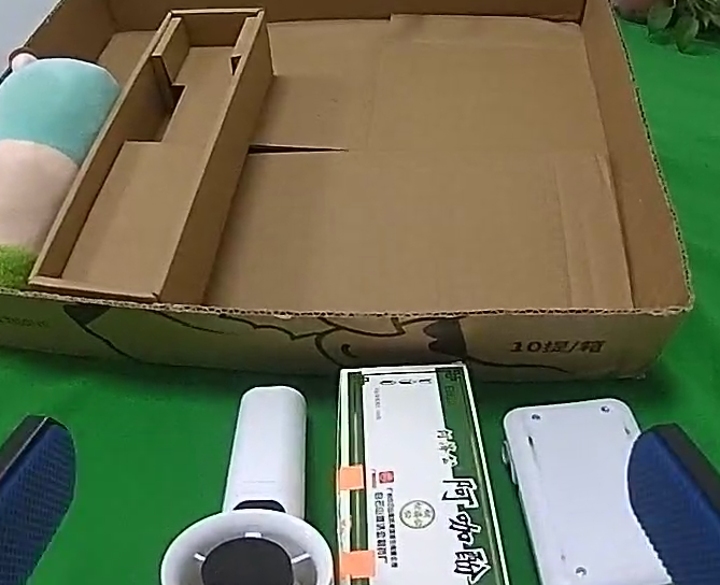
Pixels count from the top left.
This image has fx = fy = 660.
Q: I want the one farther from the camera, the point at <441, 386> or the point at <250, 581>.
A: point at <441, 386>
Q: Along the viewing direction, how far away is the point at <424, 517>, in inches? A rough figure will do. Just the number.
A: 10
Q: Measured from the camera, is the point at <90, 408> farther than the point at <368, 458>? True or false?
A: True.
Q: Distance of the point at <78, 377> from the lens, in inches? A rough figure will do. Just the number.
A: 14
